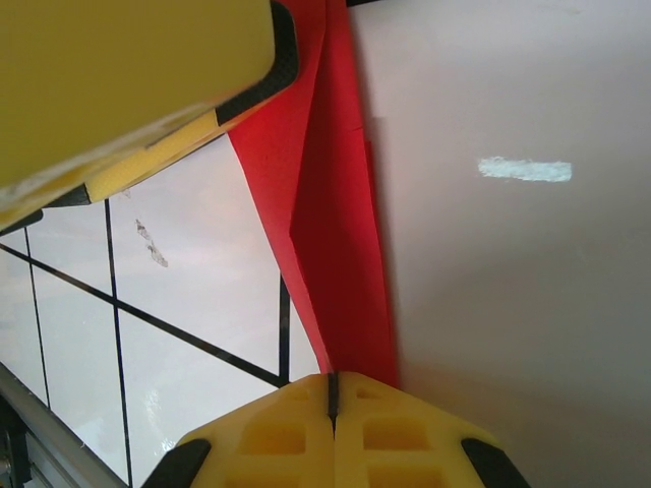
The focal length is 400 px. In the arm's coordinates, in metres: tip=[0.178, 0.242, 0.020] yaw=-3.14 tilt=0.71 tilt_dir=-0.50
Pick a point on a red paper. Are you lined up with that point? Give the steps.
Red paper: at (301, 147)
Spot straight below the gripper: (359, 378)
Offset right in the picture ≈ -0.009 m
Offset up in the picture ≈ 0.057 m
Picture right, in the arm's axes = (cos(yaw), sin(yaw)) = (cos(-3.14), sin(-3.14)) = (-1.000, -0.002)
Picture up, in the arm's axes = (-sin(yaw), cos(yaw)) = (0.002, -1.000)
Move = offset right × picture right + offset up × picture up = -0.009 × (-1.000, -0.002) + 0.057 × (0.002, -1.000) = (0.009, -0.057) m
New position = tip + move = (0.178, 0.242) + (0.009, -0.057) = (0.187, 0.185) m
Distance to move = √(0.009² + (-0.057)²) = 0.058 m
Lined up (within 0.02 m)? 0.058 ≥ 0.02, so no
